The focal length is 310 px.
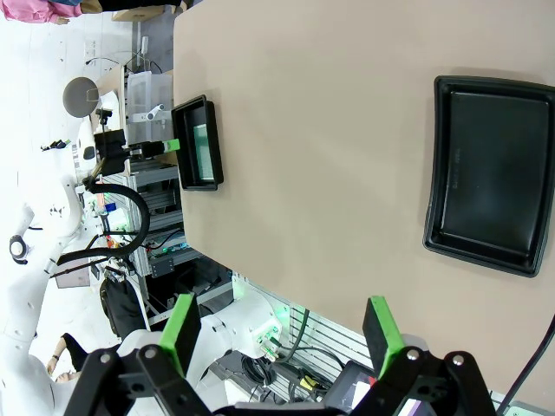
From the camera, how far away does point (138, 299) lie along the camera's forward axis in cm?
167.7

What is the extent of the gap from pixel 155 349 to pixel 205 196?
613mm

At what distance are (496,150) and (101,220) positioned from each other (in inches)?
68.30

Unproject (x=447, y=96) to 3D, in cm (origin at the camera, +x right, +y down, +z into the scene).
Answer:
(17.9, -12.6, 27.6)

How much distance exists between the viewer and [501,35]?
0.722 ft

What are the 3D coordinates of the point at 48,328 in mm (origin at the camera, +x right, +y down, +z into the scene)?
(-2158, 1058, 2213)

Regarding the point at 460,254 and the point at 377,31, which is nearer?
the point at 460,254

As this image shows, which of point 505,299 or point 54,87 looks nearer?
point 505,299

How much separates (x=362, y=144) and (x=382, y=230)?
0.115 meters

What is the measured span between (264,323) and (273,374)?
233 millimetres

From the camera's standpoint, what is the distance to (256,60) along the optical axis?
47.6 cm

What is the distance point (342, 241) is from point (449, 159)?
7.73 inches

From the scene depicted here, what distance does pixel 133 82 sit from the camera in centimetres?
170.8

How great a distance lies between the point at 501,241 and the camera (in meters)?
0.279

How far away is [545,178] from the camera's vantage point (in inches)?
9.00

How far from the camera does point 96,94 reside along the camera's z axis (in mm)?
1566

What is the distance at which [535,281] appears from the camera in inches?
9.99

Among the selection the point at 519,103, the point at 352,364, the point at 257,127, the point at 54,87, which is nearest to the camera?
the point at 519,103

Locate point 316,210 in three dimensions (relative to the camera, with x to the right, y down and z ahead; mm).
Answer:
(60, -10, 464)

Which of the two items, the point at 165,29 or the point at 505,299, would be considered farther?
the point at 165,29

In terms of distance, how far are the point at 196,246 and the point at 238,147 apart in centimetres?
32.3

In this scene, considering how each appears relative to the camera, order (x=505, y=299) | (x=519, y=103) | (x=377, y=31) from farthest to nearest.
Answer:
(x=377, y=31) → (x=505, y=299) → (x=519, y=103)

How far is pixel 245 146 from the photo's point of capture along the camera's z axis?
545mm
